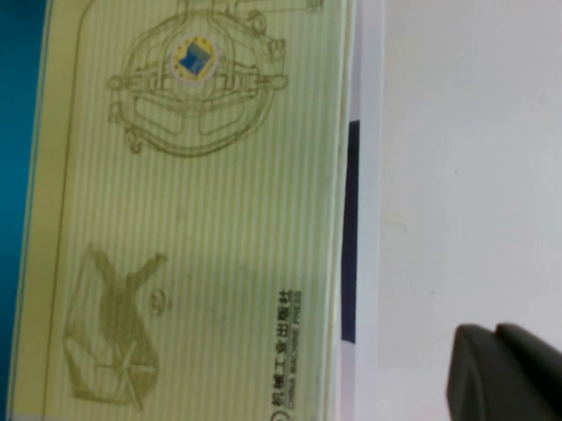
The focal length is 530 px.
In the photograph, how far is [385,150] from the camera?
0.249 m

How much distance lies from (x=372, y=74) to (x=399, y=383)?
0.445 feet

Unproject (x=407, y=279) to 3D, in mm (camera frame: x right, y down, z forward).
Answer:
(58, 26, 243)

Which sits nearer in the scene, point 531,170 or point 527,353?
point 527,353

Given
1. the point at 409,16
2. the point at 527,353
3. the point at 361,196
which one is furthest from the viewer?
the point at 409,16

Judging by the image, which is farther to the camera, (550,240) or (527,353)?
(550,240)

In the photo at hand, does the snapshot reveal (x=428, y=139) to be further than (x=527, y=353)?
Yes

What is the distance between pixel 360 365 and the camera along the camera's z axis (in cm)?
19.9

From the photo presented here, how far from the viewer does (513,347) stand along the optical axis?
10.2 cm

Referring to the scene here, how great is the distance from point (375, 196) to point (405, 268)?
5.4 cm

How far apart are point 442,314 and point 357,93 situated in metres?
0.105

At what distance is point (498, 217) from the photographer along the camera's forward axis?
23.4 cm

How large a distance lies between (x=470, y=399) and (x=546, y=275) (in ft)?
0.484

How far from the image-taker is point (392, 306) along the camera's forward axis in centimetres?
24.4

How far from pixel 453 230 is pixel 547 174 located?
0.148 ft

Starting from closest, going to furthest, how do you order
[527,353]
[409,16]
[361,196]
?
[527,353] < [361,196] < [409,16]

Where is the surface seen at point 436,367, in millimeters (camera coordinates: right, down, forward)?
(70, 65, 238)

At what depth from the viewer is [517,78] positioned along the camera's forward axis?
23.6 centimetres

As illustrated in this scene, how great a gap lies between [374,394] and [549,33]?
0.563 ft

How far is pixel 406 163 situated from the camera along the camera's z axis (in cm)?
24.6

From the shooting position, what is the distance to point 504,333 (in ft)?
0.359

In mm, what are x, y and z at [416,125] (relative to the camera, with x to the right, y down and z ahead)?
(63, -44, 246)

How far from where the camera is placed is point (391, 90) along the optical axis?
0.819 feet
